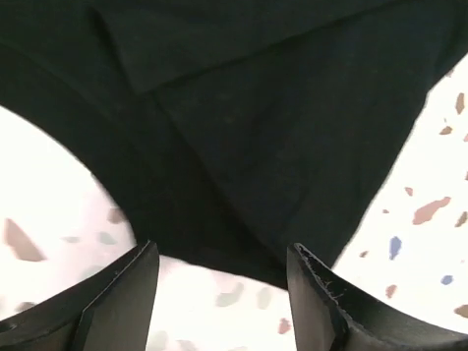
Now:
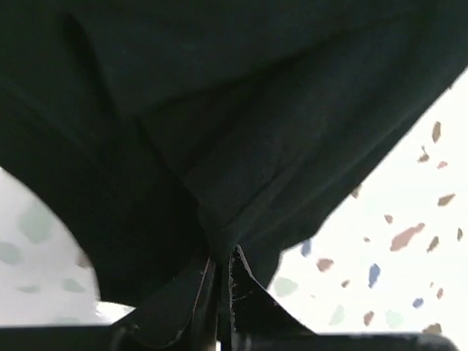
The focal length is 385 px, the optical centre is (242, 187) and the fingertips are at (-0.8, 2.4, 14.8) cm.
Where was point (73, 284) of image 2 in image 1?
[107, 237]
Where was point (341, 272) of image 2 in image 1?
[359, 243]
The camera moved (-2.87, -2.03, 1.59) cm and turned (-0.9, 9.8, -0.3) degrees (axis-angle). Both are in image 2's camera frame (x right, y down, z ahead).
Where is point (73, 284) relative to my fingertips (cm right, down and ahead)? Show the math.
In image 1: (107, 237)
Lens distortion: small
With the camera's turn undone = (107, 237) rotated by (0.9, -9.8, 0.3) degrees = (28, 234)
Disparity in y = 234 - 284 = -50 px
Pixels from centre = 234 - 187 = 47 px
Depth = (focal length * move down - pixels from centre * move ahead) / disparity = (385 * (-2.03) - 47 * 1.59) / (-50) = (-781.55 - 74.73) / (-50) = -856.28 / (-50) = 17.1 cm
Right of the camera = (x - centre x) * depth / focal length = (73 - 242) * 17.1 / 385 = -7.5 cm
Down from the camera = (y - centre y) * depth / focal length = (284 - 187) * 17.1 / 385 = 4.3 cm
Offset = (right, down, depth) - fingertips = (-7.5, 4.3, 17.1) - (-0.8, 2.4, 14.8) = (-6.7, 1.9, 2.3) cm
Between the fingers? no
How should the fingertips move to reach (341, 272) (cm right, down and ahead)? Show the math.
In image 1: (359, 243)
Lens distortion: small
With the camera's turn undone = (359, 243) rotated by (0.9, -9.8, 0.3) degrees = (290, 235)
Disparity in x = 290 - 341 = -51 px
Pixels from centre = 290 - 242 = 48 px
Depth = (focal length * move right - pixels from centre * move ahead) / disparity = (385 * (-2.87) - 48 * 1.59) / (-51) = (-1104.95 - 76.32) / (-51) = -1181.27 / (-51) = 23.2 cm
Right of the camera = (x - centre x) * depth / focal length = (341 - 242) * 23.2 / 385 = 6.0 cm
Down from the camera = (y - centre y) * depth / focal length = (272 - 187) * 23.2 / 385 = 5.1 cm
Offset = (right, down, depth) - fingertips = (6.0, 5.1, 23.2) - (-0.8, 2.4, 14.8) = (6.8, 2.7, 8.4) cm
Between the fingers? no
